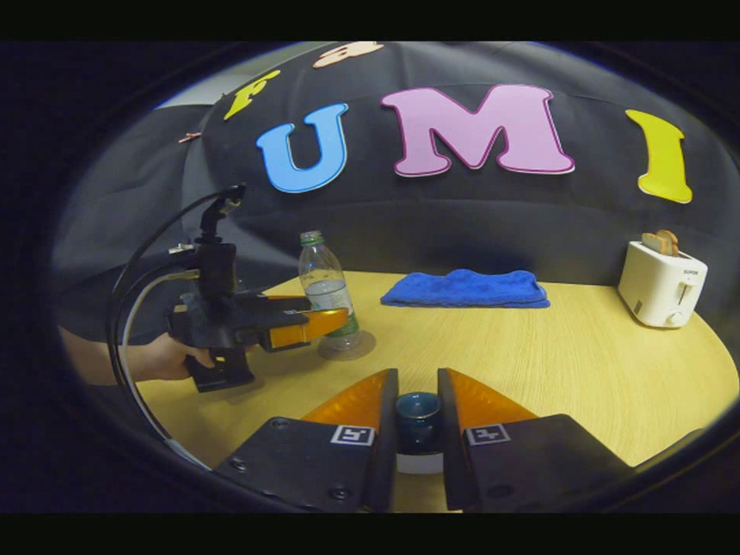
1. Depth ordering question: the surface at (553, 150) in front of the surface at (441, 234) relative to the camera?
Yes.
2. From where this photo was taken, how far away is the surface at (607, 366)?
20.3 cm.
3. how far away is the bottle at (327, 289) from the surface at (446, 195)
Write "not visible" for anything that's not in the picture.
36.4 cm.
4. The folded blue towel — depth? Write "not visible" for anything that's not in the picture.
50.6 cm.
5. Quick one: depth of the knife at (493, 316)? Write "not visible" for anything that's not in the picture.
not visible
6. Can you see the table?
Yes.
